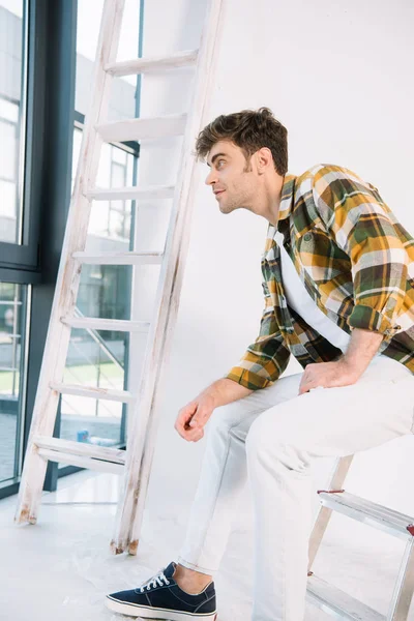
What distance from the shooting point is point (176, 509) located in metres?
2.46

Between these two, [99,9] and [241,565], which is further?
[99,9]

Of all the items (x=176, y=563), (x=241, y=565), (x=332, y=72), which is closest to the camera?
(x=176, y=563)

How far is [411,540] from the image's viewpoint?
4.34 ft

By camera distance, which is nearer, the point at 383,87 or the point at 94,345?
the point at 383,87

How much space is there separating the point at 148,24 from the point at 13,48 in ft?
1.89

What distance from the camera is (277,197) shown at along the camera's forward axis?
162 cm

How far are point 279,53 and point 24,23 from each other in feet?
3.48

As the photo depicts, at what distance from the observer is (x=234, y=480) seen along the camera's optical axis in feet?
4.95

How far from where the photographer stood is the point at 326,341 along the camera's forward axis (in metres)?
1.59

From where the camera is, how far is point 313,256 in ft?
4.77

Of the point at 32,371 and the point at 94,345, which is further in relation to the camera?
the point at 94,345

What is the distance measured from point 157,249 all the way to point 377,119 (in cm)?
101

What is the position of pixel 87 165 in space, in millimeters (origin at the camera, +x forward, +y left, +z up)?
(2381, 462, 562)

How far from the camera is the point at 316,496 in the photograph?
7.82 ft

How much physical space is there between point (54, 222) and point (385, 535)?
69.8 inches

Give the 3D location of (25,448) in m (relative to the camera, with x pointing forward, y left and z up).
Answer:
(2.61, 0.77, -0.58)

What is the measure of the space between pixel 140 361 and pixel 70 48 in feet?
4.38

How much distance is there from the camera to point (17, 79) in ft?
8.21

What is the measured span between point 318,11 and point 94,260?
128 cm

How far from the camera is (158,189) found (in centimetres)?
223

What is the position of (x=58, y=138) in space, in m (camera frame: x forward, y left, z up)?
(2.56, 0.62, 0.72)

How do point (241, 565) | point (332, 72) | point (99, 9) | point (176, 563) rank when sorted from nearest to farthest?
point (176, 563), point (241, 565), point (332, 72), point (99, 9)
